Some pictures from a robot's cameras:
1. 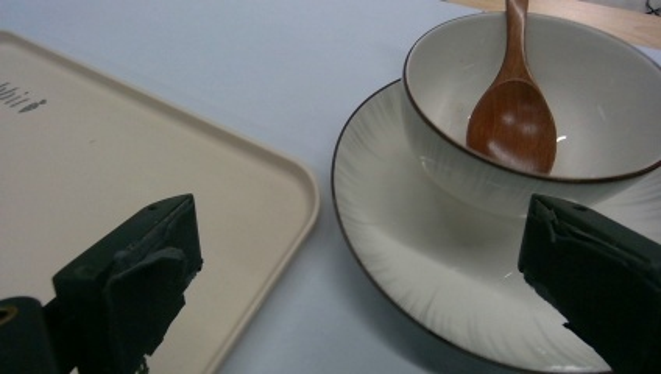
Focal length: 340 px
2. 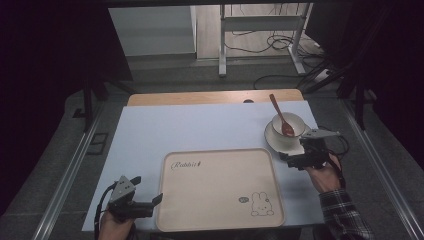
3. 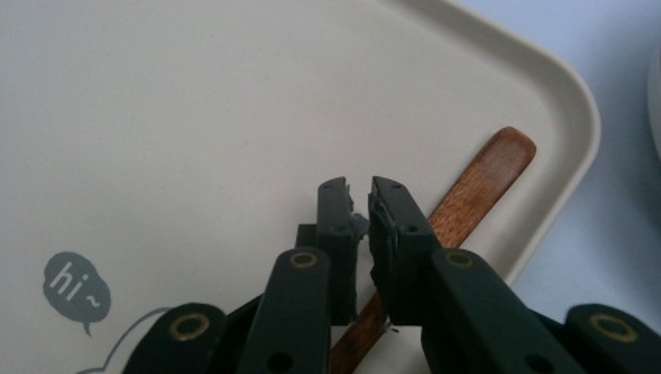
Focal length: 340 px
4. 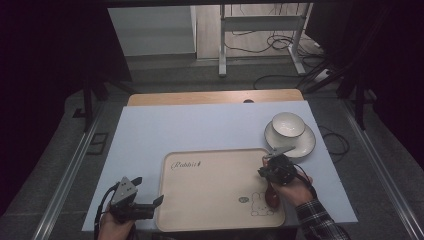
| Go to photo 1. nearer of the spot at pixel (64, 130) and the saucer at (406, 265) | The saucer at (406, 265) |
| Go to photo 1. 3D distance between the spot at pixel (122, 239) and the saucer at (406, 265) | 0.14 meters |
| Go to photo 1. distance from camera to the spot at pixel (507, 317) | 0.15 meters |
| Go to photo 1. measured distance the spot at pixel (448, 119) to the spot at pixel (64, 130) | 0.27 meters |
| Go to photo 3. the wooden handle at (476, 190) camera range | 0.12 meters |
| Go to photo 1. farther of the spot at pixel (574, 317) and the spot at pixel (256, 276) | The spot at pixel (256, 276) |
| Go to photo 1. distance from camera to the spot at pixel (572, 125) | 0.18 meters |
